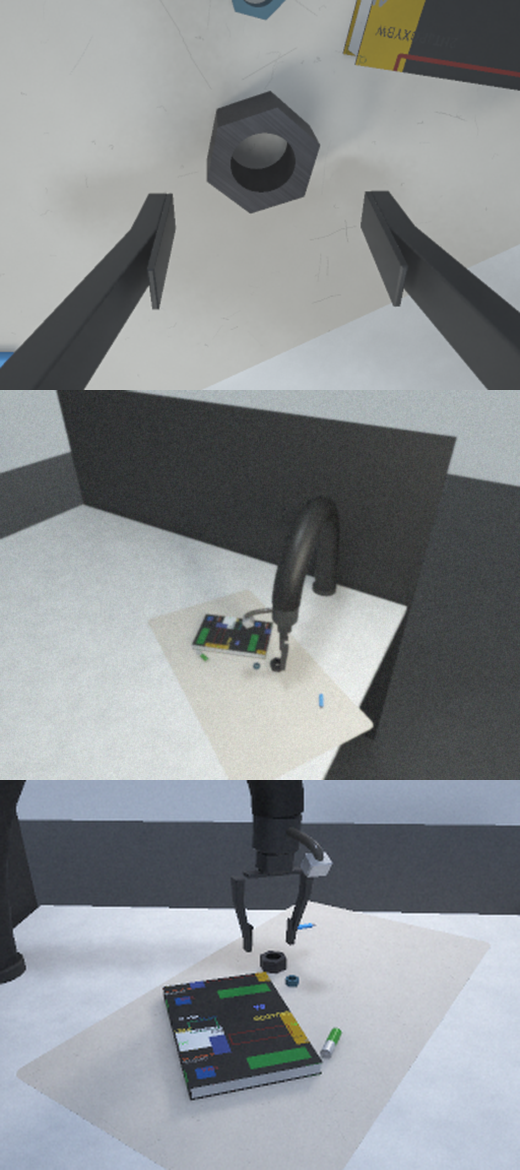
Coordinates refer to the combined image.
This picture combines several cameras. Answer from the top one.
Could you estimate how far the spot at pixel [355, 11] is from the camera?
=> 17.1 centimetres
Estimate how far the spot at pixel [195, 381] lies from the nut seen at [270, 178] in the physical scene.
=> 13.5 centimetres
Say the depth of the spot at pixel [374, 336].
=> 25.6 centimetres
How much distance separates the camera from the nut seen at [270, 178]?
=> 19.0 centimetres
Judge whether the spot at pixel [103, 116] lies more than 40 centimetres away from the camera. Yes or no?
=> No
Give me the depth of the spot at pixel [195, 381].
=> 26.0 centimetres
